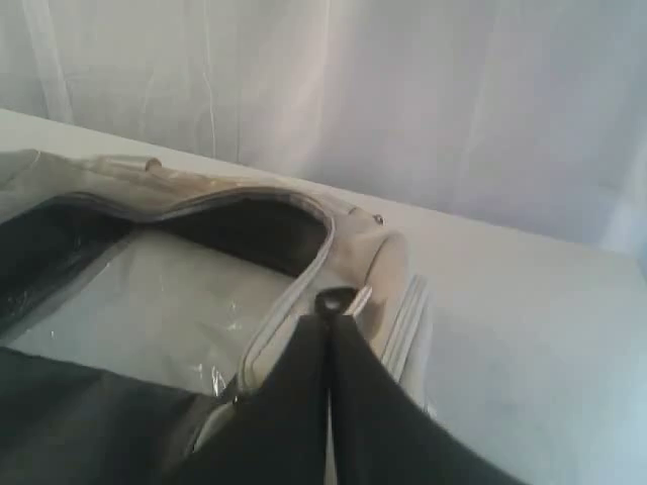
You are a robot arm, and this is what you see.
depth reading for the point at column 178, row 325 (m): 0.450
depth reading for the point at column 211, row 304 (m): 0.477
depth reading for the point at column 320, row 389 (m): 0.086
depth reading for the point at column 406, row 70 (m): 0.782
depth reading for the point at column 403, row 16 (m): 0.744
